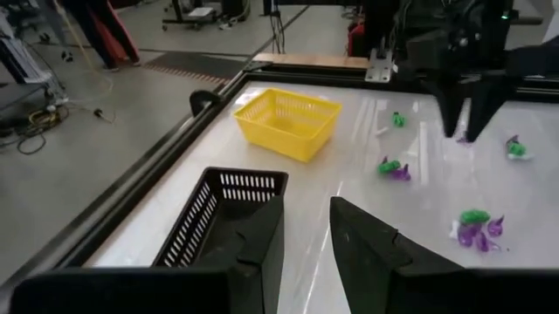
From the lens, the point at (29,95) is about 2.610 metres away.
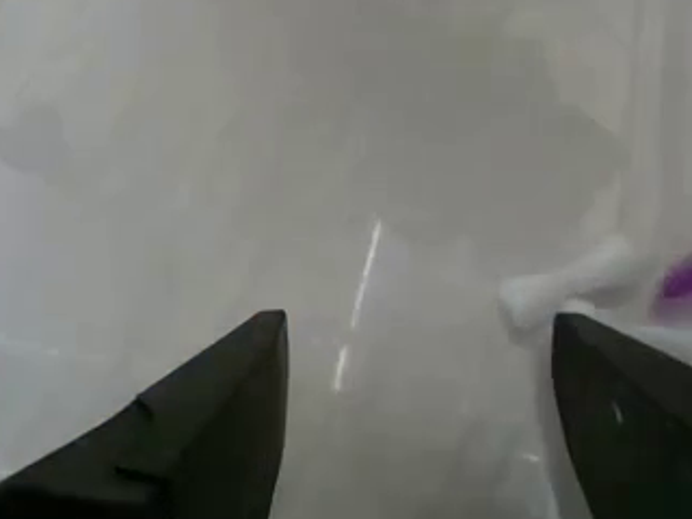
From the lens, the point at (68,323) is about 0.130 metres away.
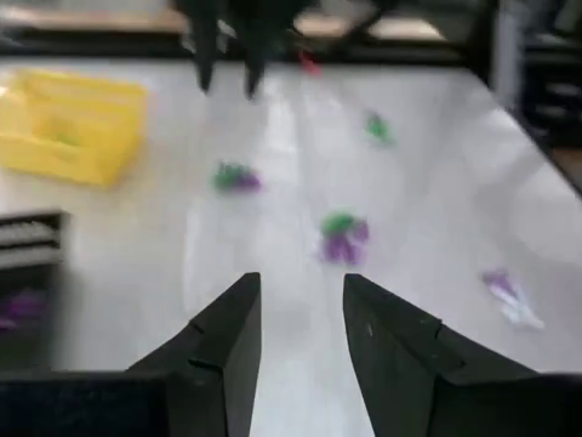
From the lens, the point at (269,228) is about 0.366 metres away.
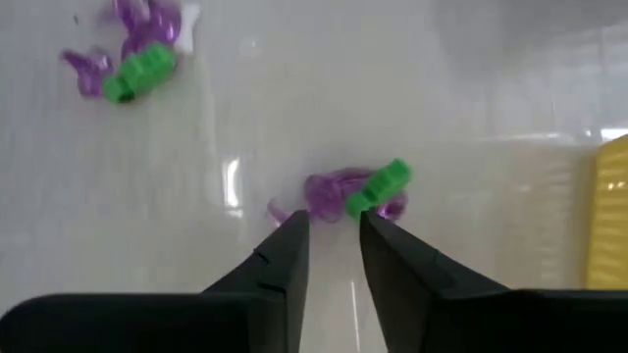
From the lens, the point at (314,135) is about 0.155 metres away.
